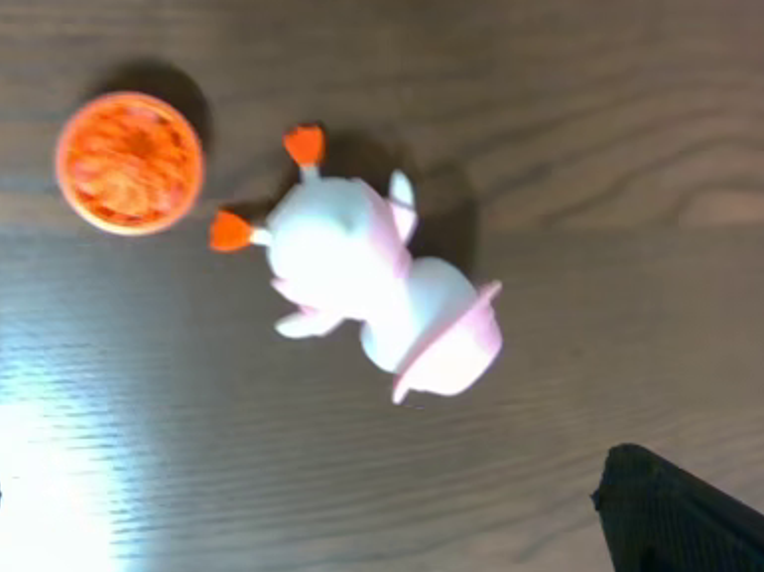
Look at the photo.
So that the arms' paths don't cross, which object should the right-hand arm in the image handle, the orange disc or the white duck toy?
the white duck toy
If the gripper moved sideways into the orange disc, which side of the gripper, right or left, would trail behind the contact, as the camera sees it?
right
